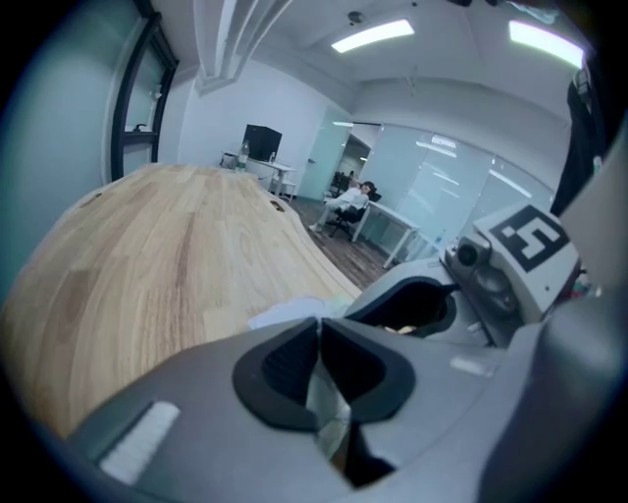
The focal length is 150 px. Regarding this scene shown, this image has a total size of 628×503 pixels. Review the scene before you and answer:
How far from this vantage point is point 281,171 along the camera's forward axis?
7.080ft

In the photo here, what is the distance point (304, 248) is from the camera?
0.371 metres

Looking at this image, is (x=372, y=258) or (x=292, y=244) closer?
(x=292, y=244)

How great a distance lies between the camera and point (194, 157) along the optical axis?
76.59 inches

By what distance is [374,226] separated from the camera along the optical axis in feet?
9.775

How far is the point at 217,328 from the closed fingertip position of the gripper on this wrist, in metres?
0.137

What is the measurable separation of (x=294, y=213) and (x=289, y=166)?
3.099 metres

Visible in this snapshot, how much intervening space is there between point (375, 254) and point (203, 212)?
8.604 feet

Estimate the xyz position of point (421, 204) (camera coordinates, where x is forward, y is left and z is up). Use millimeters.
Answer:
(2261, -1888, 745)

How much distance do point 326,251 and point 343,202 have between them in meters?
0.872

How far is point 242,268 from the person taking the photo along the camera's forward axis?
0.789 ft

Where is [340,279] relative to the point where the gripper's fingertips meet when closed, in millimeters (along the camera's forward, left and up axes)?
(202, -45, -18)

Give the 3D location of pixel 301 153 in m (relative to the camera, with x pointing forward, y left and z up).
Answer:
(3.076, 0.316, 2.139)

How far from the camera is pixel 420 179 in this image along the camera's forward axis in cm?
222.7

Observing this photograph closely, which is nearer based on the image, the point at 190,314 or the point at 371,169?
the point at 190,314

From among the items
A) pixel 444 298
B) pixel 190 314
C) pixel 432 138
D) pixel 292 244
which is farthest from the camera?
pixel 432 138

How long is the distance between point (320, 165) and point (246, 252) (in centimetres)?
385.9

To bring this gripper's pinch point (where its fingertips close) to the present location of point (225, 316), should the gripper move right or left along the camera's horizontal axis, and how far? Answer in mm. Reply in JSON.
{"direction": "left", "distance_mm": 123}

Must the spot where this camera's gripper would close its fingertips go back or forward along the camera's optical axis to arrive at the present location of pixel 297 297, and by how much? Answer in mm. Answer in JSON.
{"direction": "forward", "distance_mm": 122}

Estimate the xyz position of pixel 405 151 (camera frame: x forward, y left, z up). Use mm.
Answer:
(2354, -1775, 1867)

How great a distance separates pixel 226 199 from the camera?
45.9 centimetres

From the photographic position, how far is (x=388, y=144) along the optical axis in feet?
8.549

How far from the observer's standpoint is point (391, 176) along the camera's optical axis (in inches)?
104.37

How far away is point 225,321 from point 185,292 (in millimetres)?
73

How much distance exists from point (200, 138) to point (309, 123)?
7.338 feet

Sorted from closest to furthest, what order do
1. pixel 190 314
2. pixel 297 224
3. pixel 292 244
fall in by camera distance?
pixel 190 314, pixel 292 244, pixel 297 224

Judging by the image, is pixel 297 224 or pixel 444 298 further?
pixel 297 224
